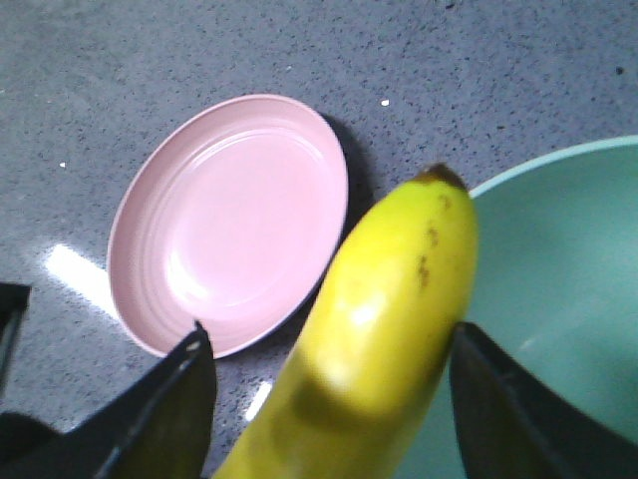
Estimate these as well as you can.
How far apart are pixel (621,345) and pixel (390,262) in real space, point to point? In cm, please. 17.2 centimeters
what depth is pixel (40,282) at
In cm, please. 44.0 centimeters
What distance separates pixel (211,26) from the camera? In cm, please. 48.5 centimeters
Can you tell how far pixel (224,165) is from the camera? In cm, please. 39.1 centimeters
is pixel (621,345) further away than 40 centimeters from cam no
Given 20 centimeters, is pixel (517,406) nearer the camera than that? yes
